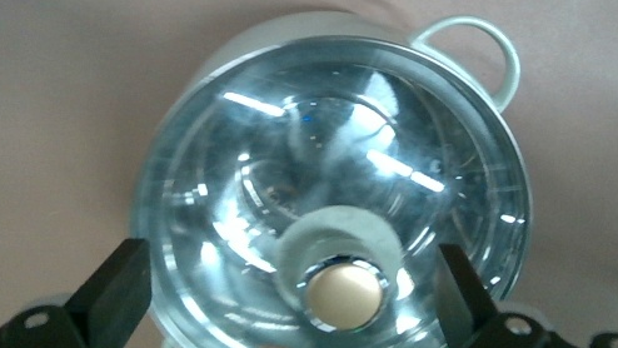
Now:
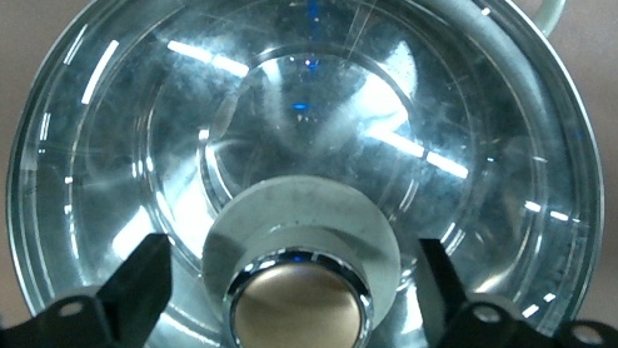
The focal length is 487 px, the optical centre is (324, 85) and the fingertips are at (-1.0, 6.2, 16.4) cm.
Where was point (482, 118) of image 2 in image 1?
[453, 149]
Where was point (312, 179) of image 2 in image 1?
[347, 208]
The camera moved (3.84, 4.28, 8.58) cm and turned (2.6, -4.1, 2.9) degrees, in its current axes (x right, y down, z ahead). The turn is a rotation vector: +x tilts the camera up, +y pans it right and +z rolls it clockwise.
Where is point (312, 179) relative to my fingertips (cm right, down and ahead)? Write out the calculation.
Same point in image 1: (347, 208)
Lens distortion: small
Without the rotation = (347, 208) rotated by (-2.6, 4.1, -2.9) degrees = (390, 230)
Shift in x = 390 - 312 = 78 px
Pixels from centre = 390 - 324 = 66 px
Depth = (focal length * move right - pixels from centre * move ahead) / shift = (487 * 3.84 - 66 * 8.58) / 78 = (1870.08 - 566.28) / 78 = 1303.8 / 78 = 16.7 cm
Right of the camera = (x - centre x) * depth / focal length = (312 - 324) * 16.7 / 487 = -0.4 cm
Down from the camera = (y - centre y) * depth / focal length = (179 - 85) * 16.7 / 487 = 3.2 cm
From the fingertips = (right, down, depth) - fingertips = (-0.4, 3.2, 16.7) - (-1.0, 6.2, 16.4) = (0.6, -3.0, 0.3) cm
Would closing now pinch that exact spot? no
